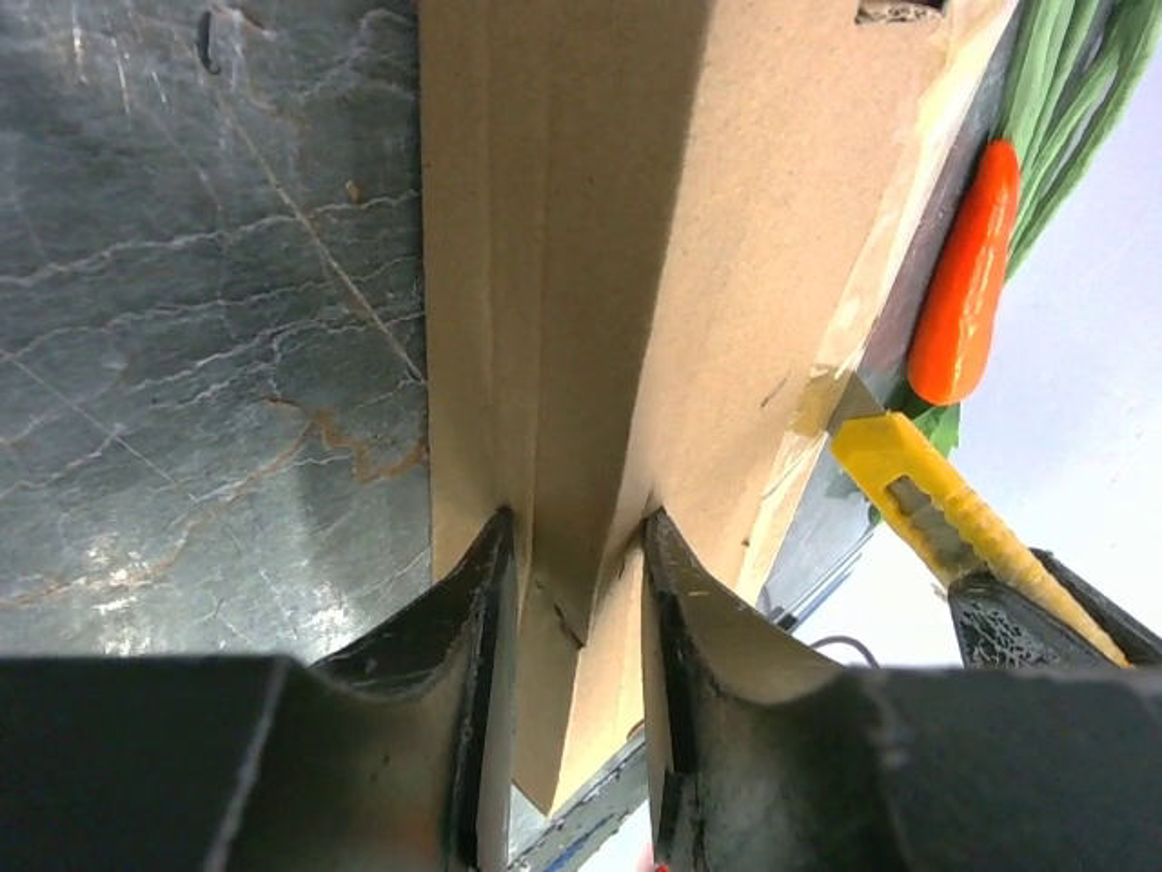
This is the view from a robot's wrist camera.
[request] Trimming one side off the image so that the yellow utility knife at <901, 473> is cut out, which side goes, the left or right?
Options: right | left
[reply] right
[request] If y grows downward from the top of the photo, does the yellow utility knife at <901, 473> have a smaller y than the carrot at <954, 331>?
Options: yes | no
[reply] no
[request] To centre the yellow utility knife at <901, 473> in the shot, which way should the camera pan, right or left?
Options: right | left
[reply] right
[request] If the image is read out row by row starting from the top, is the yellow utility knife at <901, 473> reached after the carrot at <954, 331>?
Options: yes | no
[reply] yes
